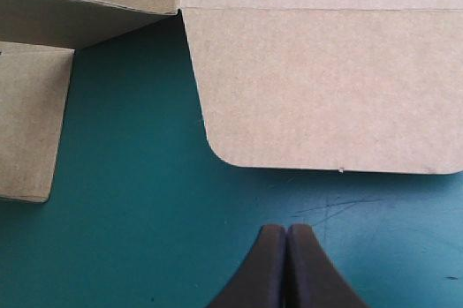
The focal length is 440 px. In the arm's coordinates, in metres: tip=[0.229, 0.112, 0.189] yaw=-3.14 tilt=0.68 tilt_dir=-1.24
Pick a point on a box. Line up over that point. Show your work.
Box: at (29, 122)
Going straight down, the gripper lands at: (334, 260)
Offset right in the picture ~ -0.197 m
Offset up in the picture ~ 0.082 m
Picture right, in the arm's axes = (cos(yaw), sin(yaw)) = (cos(-3.14), sin(-3.14)) = (-1.000, -0.002)
Picture up, in the arm's axes = (-sin(yaw), cos(yaw)) = (0.002, -1.000)
Move = offset right * picture right + offset up * picture up = -0.197 * (-1.000, -0.002) + 0.082 * (0.002, -1.000) = (0.197, -0.082) m
Target = tip + move = (0.229, 0.112) + (0.197, -0.082) = (0.426, 0.030) m
Length of the move = sqrt(0.197**2 + (-0.082)**2) = 0.213 m
Lined up to begin with (within 0.02 m)? 0.213 >= 0.02, so no
